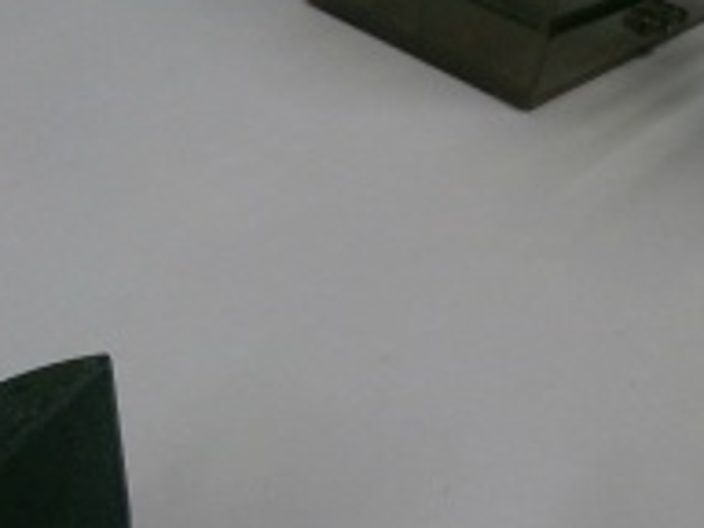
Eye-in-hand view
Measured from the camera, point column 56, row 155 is 27.4 centimetres away.
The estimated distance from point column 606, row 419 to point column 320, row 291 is 8.9 centimetres.
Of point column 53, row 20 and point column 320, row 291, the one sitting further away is point column 53, row 20.
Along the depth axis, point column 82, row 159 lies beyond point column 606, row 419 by 6.8 centimetres.
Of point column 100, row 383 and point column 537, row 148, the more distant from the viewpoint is point column 537, row 148.
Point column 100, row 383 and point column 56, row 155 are 20.8 centimetres apart.
